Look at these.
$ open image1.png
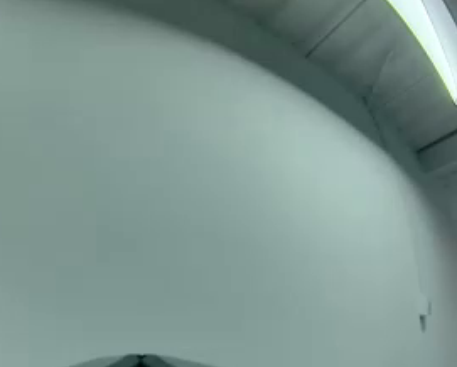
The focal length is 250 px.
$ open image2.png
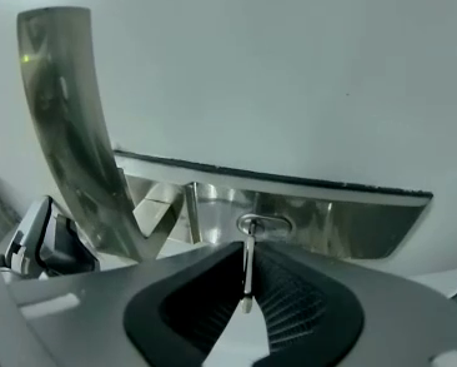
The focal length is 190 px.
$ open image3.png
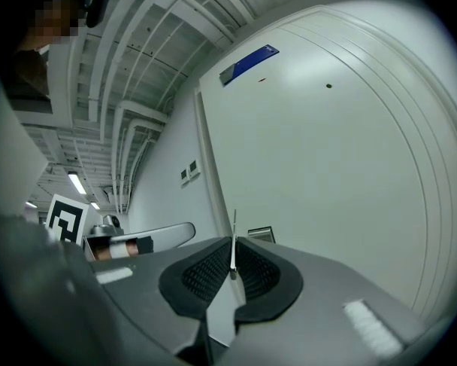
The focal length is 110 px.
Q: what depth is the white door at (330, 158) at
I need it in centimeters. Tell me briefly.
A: 18.9 centimeters or so.
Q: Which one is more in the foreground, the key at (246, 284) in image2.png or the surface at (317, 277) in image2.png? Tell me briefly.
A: That's the surface at (317, 277) in image2.png.
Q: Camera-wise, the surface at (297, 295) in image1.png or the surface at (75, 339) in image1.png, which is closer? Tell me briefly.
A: Closer: the surface at (75, 339) in image1.png
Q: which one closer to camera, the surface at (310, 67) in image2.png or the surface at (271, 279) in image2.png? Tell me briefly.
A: The nearer one is the surface at (310, 67) in image2.png.
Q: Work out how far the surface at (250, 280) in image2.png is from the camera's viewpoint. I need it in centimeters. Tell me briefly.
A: Estimated at 10.7 centimeters.
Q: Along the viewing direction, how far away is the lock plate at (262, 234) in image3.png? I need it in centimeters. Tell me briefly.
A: I'd estimate 26.9 centimeters.
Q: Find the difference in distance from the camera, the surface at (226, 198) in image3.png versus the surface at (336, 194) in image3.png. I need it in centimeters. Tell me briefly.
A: Around 17.0 centimeters, I think.
